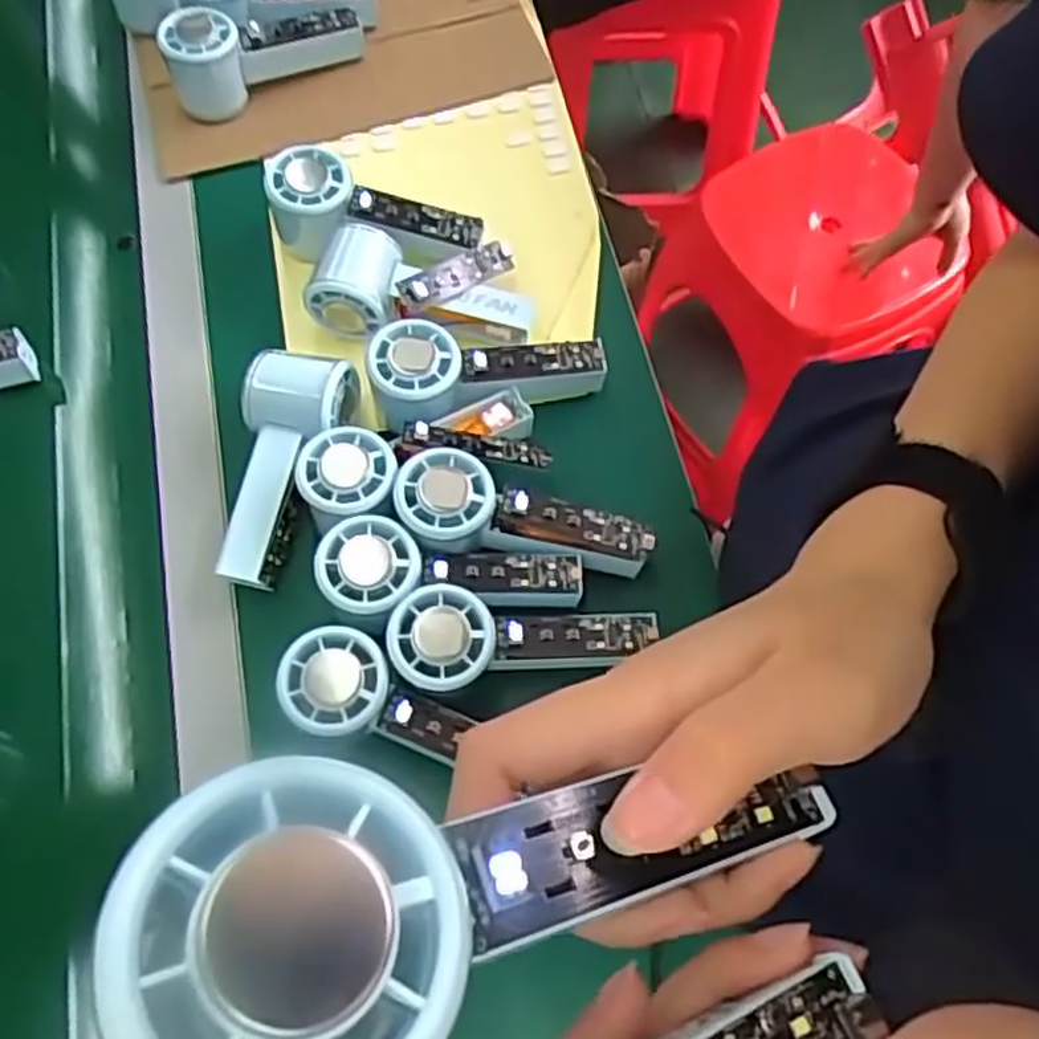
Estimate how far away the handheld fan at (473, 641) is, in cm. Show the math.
Opposite edges: (385, 638), (657, 638)
Actual size ≈ 15.5 cm
Apparent size = 657 - 385 = 272 px
Focal length ≈ 880 px
Distance = focal length * actual size / apparent size = 880 * 15.5 / 272 = 50.1 cm
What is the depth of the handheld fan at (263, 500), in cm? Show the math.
Opposite edges: (304, 354), (268, 591)
Actual size ≈ 14.9 cm
Apparent size = sqrt((304 - 268)^2 + (591 - 354)^2) = 240 px
Distance = focal length * actual size / apparent size = 880 * 14.9 / 240 = 54.6 cm
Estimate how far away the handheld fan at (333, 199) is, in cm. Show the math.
Opposite edges: (267, 159), (466, 250)
Actual size ≈ 15.4 cm
Apparent size = sqrt((466 - 267)^2 + (250 - 159)^2) = 219 px
Distance = focal length * actual size / apparent size = 880 * 15.4 / 219 = 61.9 cm
